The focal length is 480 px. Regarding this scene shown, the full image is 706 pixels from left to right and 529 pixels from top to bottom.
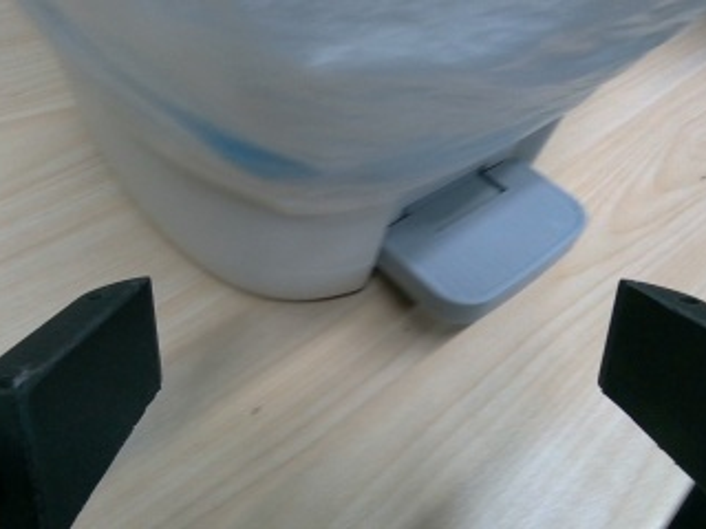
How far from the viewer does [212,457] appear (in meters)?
0.13

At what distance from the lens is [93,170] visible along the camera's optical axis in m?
0.18

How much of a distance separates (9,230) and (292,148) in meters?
0.13

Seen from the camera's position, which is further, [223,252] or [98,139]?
[98,139]

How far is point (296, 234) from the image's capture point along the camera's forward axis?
130 millimetres

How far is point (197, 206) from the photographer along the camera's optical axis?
0.14 meters

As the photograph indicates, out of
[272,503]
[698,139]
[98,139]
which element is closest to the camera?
[272,503]

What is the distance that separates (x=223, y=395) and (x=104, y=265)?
0.06 meters

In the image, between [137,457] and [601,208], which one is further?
[601,208]

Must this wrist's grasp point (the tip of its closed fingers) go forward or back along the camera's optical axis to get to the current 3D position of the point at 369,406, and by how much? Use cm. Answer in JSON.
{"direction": "forward", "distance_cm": 3.0}

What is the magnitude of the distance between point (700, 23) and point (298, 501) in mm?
404

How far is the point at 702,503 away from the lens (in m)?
0.14

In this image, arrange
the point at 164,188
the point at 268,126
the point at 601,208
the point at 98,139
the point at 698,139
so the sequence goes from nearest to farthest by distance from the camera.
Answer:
the point at 268,126 → the point at 164,188 → the point at 98,139 → the point at 601,208 → the point at 698,139

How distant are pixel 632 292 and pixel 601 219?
136 millimetres

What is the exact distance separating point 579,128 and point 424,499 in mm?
198

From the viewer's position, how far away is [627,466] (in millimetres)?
144

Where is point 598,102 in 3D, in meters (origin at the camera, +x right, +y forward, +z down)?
(0.133, 0.261, -0.088)

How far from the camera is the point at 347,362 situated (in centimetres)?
15.0

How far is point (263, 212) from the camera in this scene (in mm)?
123

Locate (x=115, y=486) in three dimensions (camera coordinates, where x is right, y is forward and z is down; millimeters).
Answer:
(-62, 121, 57)

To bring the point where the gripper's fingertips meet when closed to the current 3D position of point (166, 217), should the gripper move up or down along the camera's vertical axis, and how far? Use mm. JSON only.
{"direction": "up", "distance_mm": 22}

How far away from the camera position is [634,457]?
0.477ft

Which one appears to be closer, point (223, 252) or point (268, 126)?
point (268, 126)

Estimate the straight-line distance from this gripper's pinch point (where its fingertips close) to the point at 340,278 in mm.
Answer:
40

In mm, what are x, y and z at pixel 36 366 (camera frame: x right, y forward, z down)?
(-41, 60, 13)

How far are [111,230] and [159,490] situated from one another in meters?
0.09

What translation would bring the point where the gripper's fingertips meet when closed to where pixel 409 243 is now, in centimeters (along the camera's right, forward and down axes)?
(1.1, 3.5, -1.3)
